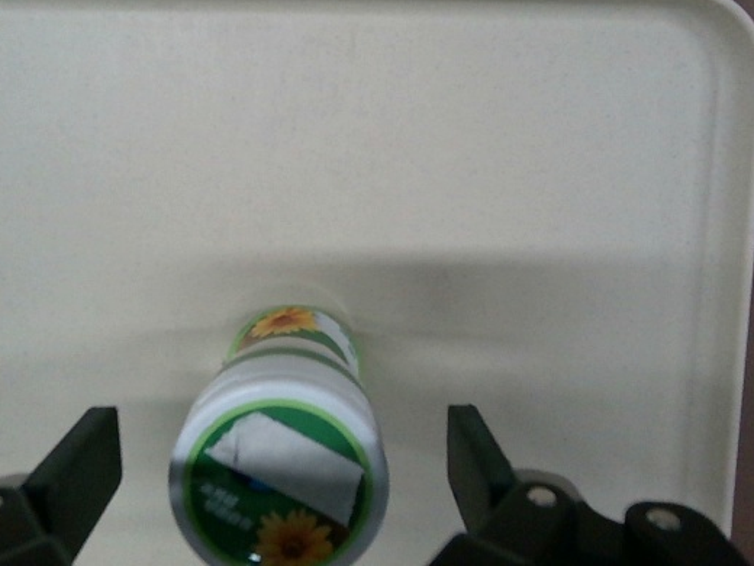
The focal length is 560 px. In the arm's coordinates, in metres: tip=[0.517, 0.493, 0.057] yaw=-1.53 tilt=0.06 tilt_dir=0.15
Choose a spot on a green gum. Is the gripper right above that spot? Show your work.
Green gum: pixel (283, 456)
Going straight down, the gripper lands at: (286, 410)
Error right in the image ≈ 0.000 m
Error up in the image ≈ -0.002 m
Image right, in the arm's axes = (cos(yaw), sin(yaw)) = (cos(-1.53), sin(-1.53)) = (0.041, -0.999)
Image up, in the arm's axes = (-sin(yaw), cos(yaw)) = (0.999, 0.041)
Move = error right * image right + error up * image up = 0.000 * (0.041, -0.999) + (-0.002) * (0.999, 0.041) = (-0.002, 0.000) m
Target = tip + move = (0.517, 0.493) + (-0.002, 0.000) = (0.515, 0.493) m
Distance to move = sqrt((-0.002)^2 + 0.000^2) = 0.002 m
Lined up (within 0.02 m)? 0.002 < 0.02, so yes
